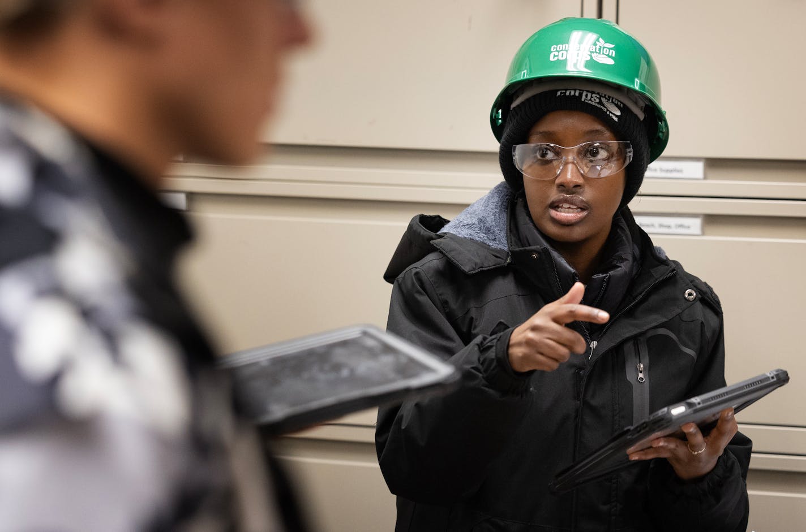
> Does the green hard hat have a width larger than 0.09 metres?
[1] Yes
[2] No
1
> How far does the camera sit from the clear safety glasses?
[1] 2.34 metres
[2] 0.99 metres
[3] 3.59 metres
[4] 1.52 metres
4
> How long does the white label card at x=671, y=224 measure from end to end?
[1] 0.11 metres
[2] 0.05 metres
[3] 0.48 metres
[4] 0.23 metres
1
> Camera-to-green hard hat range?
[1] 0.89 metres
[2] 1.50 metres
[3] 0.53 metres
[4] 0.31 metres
2
